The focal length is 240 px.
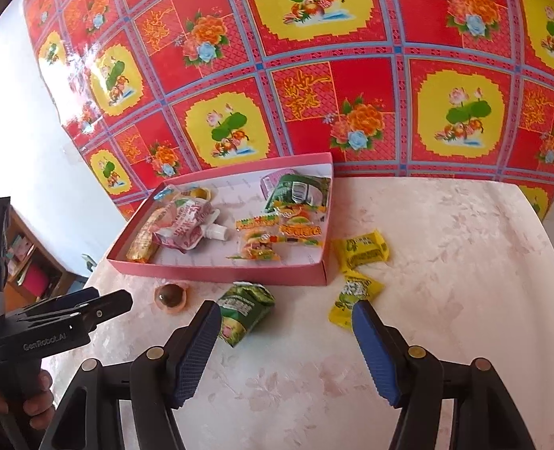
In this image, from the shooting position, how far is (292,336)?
17.0 cm

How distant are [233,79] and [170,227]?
7.35 inches

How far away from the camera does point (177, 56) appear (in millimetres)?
229

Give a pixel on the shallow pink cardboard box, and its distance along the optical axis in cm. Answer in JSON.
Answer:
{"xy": [224, 272], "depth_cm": 20.4}

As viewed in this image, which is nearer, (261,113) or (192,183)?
(261,113)

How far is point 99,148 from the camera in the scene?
0.362 m

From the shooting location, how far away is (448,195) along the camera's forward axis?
223 millimetres

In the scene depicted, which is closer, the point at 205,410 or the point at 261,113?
the point at 205,410

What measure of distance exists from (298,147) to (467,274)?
0.236 m

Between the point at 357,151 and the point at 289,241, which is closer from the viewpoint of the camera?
the point at 289,241

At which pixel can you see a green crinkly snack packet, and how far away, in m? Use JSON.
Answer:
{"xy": [245, 307], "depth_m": 0.160}

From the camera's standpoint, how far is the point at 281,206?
9.48 inches

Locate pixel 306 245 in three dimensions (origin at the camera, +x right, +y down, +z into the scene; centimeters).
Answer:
(2.6, 1.8, 21.5)

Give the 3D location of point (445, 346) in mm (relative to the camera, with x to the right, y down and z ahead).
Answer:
(118, 84, 125)

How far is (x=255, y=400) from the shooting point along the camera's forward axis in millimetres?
139

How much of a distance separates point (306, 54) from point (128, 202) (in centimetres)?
45.1

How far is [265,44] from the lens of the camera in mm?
208

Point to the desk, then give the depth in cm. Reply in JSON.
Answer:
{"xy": [466, 292], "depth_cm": 14.5}

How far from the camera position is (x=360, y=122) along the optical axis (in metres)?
0.248

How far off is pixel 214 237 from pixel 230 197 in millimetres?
83
